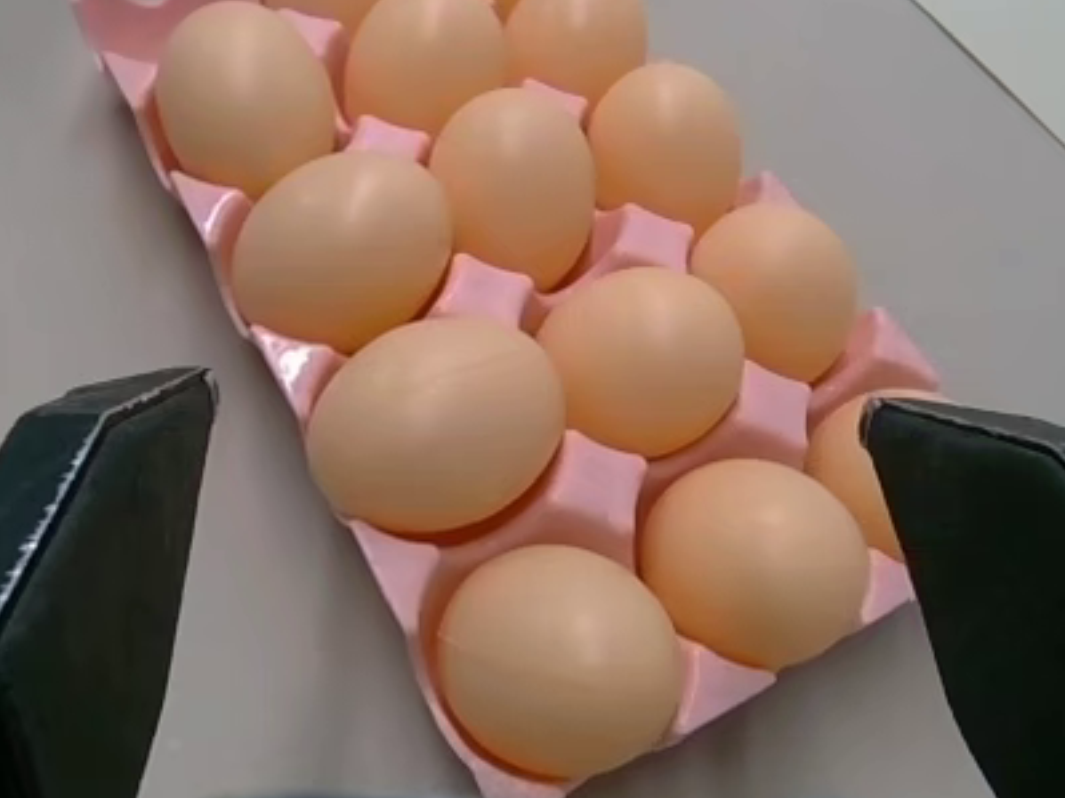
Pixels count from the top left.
The egg near [556, 647] is approximately 3.9 cm in width.
The distance from the camera to the egg near [556, 647] is 17.1 cm.
